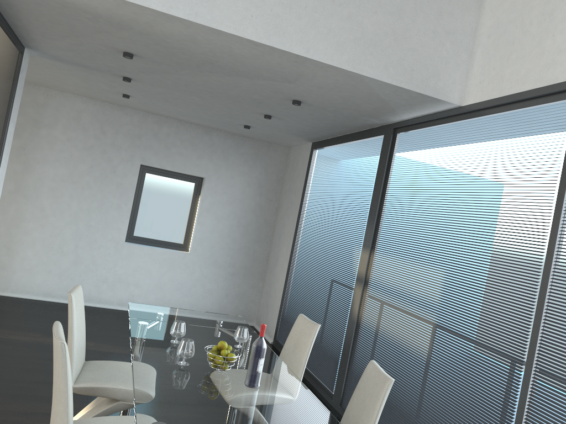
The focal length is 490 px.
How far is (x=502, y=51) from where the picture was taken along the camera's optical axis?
3.31m

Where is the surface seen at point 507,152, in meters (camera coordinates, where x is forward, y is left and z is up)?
(3.13, -1.44, 0.38)

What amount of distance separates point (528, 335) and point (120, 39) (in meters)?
3.36

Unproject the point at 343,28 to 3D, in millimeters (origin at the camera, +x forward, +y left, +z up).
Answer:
(3294, -407, 1235)

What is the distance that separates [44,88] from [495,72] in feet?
17.7

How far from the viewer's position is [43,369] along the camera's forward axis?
412 cm

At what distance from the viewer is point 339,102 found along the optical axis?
421 centimetres

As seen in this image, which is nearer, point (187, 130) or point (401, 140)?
point (401, 140)

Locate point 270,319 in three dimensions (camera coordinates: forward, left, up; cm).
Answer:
(669, 18, -148)

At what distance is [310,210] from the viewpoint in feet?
20.0

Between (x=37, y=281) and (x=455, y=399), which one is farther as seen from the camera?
(x=37, y=281)

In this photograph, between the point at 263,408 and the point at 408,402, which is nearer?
the point at 263,408

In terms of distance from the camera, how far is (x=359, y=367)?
14.0 ft

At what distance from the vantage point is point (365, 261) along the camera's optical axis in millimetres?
4535

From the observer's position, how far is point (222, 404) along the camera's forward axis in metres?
2.24

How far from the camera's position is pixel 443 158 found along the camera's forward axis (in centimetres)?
371

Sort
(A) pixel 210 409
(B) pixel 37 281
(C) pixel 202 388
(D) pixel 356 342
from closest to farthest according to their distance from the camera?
(A) pixel 210 409
(C) pixel 202 388
(D) pixel 356 342
(B) pixel 37 281

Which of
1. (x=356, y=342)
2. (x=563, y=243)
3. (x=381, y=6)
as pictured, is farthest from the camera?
(x=356, y=342)

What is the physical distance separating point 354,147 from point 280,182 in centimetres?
220

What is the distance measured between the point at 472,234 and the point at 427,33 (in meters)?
1.46

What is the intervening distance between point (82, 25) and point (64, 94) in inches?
125

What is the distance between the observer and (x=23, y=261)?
6.27 meters

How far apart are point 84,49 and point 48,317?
317cm
